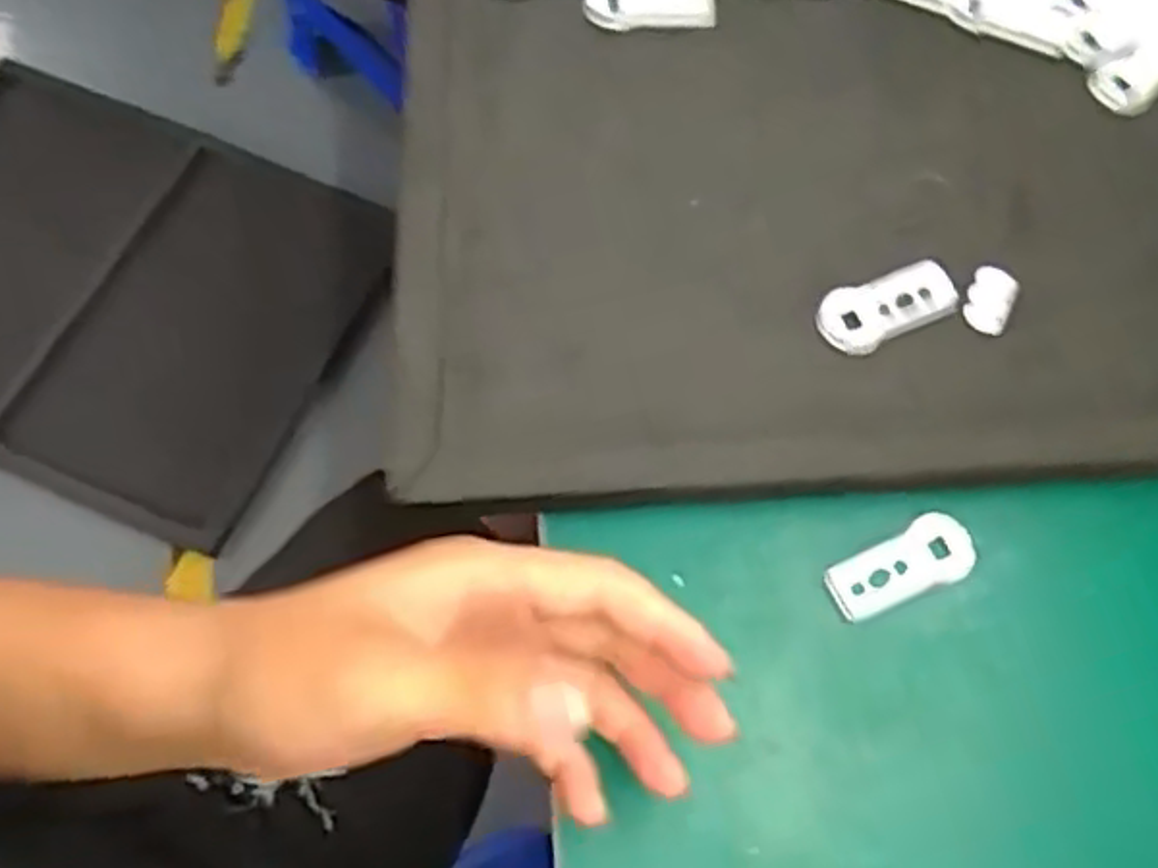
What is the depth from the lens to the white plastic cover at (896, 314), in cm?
45.3
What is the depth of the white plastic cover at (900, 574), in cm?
42.1
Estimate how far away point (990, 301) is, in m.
0.454
